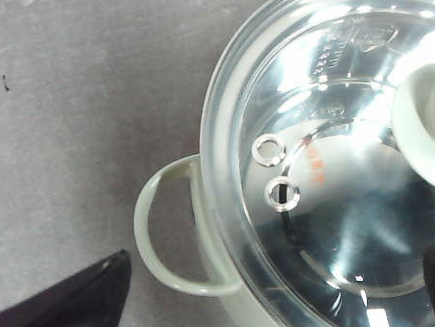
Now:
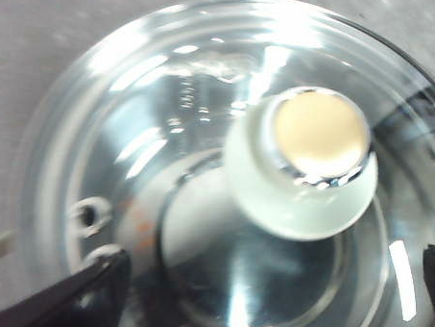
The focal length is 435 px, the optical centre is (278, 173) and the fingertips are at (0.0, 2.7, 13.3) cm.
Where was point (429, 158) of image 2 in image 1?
out of view
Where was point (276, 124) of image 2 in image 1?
out of view
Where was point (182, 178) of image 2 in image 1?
[310, 137]
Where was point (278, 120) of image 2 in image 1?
out of view
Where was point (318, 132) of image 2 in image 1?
out of view
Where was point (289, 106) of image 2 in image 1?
out of view
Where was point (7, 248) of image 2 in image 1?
[183, 169]
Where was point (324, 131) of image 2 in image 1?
out of view
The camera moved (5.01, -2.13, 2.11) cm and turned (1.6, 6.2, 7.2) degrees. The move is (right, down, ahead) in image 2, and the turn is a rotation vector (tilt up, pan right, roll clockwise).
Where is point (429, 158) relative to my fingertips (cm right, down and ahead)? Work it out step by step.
Match in image 1: out of view, so can't triangulate
Depth ≈ 26.8 cm
Right of the camera = (x - centre x) × depth / focal length = (429 - 278) × 26.8 / 435 = 9.3 cm
Down from the camera = (y - centre y) × depth / focal length = (158 - 173) × 26.8 / 435 = -0.9 cm
Offset = (right, down, depth) - fingertips = (9.3, -0.9, 26.8) - (0.0, 2.7, 13.3) = (9.3, -3.6, 13.5) cm
Between the fingers? no
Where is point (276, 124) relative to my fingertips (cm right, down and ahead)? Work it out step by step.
Match in image 1: out of view, so can't triangulate
Depth ≈ 17.1 cm
Right of the camera = (x - centre x) × depth / focal length = (276 - 278) × 17.1 / 435 = -0.1 cm
Down from the camera = (y - centre y) × depth / focal length = (124 - 173) × 17.1 / 435 = -1.9 cm
Offset = (right, down, depth) - fingertips = (-0.1, -1.9, 17.1) - (0.0, 2.7, 13.3) = (-0.1, -4.6, 3.8) cm
Between the fingers? no
